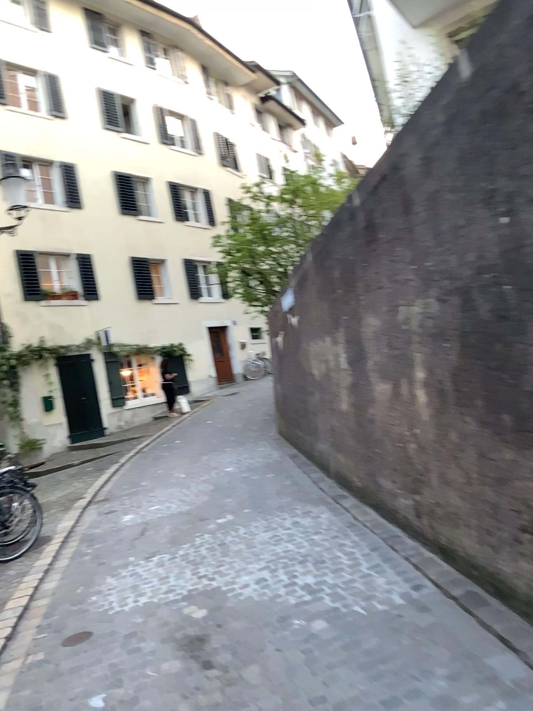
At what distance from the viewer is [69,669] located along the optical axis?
124 inches

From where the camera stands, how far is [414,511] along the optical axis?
3953 mm

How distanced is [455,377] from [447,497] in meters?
0.73

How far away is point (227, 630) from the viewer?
10.6 ft

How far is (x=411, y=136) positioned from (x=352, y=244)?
141cm

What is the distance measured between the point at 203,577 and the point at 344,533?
1126mm

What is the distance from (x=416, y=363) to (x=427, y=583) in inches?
51.1

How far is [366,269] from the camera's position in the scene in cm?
460

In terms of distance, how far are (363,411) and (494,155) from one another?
8.52ft

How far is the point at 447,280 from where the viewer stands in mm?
3250

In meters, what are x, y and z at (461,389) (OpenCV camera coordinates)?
(1.06, 0.22, 3.19)

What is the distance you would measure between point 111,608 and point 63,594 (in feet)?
2.23

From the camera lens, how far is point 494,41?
2596 mm

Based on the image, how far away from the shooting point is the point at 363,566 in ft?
12.3

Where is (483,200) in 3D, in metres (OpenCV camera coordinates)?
(1.03, -0.70, 2.80)

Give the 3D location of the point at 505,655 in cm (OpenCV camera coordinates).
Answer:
(103, 131, 252)

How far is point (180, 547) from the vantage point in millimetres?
4895

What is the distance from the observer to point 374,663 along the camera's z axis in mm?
2629
